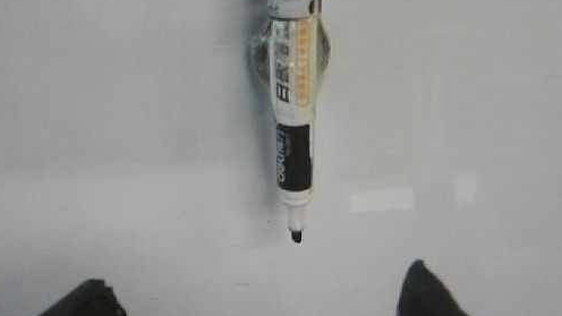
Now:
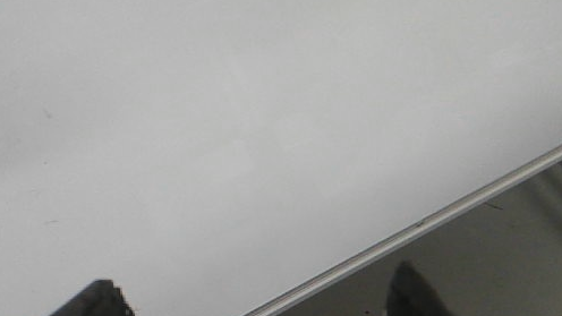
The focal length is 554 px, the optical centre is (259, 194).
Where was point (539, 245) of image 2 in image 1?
out of view
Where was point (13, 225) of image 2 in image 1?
[205, 272]
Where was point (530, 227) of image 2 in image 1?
out of view
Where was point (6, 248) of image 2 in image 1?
[187, 292]
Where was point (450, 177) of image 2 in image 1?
out of view
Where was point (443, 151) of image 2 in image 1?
out of view
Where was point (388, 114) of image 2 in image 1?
out of view
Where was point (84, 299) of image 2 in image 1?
on the gripper
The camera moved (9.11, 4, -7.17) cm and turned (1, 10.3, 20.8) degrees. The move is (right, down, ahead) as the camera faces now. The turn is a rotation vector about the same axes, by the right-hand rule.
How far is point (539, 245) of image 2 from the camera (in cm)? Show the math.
In image 1: out of view, so can't triangulate
Estimated depth ≈ 122.2 cm
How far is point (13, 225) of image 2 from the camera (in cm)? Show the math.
In image 1: (205, 272)
Lens distortion: small
Without the rotation = (205, 272) rotated by (-1, -10.3, -20.8) degrees = (138, 317)
Disparity in x = 138 − 13 = 125 px
Pixels from centre = 138 − 259 = -121 px
Depth = (focal length × move right − pixels from centre × move ahead) ÷ disparity = (554 × 9.11 − (-121) × (-7.17)) ÷ 125 = (5046.94 − 867.57) ÷ 125 = 4179.37 ÷ 125 = 33.4 cm
